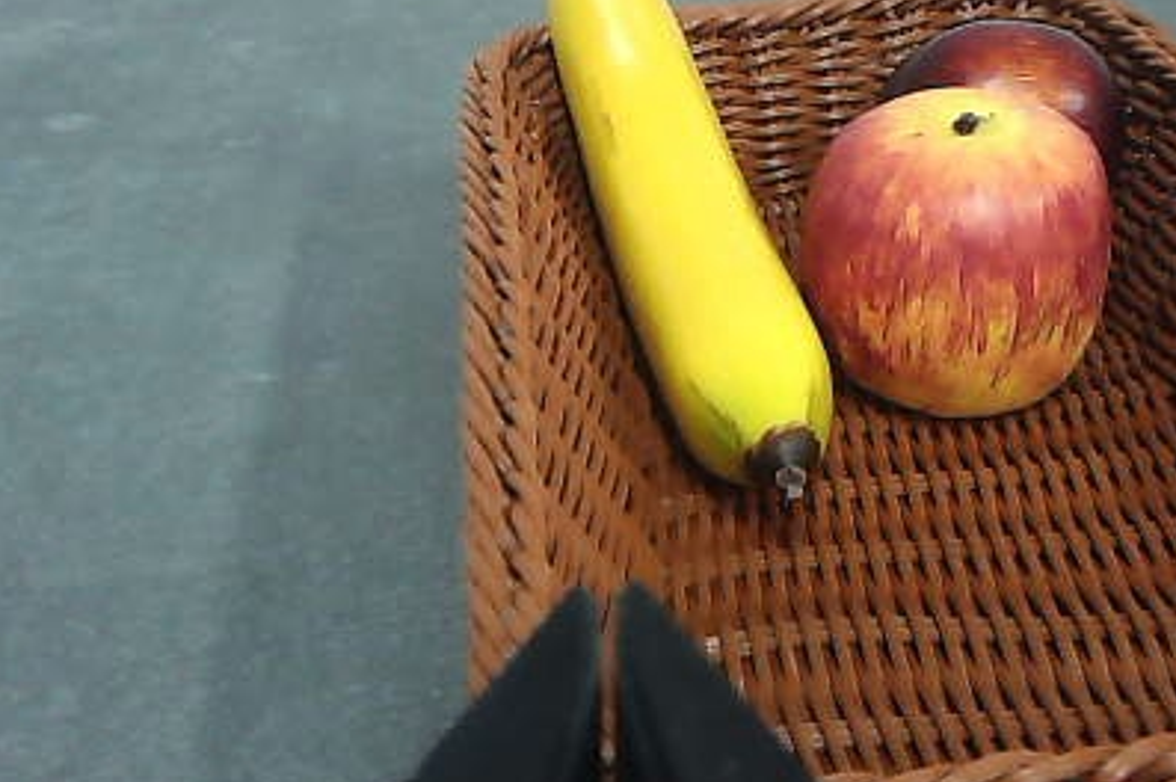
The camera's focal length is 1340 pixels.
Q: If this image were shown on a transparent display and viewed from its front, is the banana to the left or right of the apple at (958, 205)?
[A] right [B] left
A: [B]
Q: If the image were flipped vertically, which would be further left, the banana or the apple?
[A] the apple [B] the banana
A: [B]
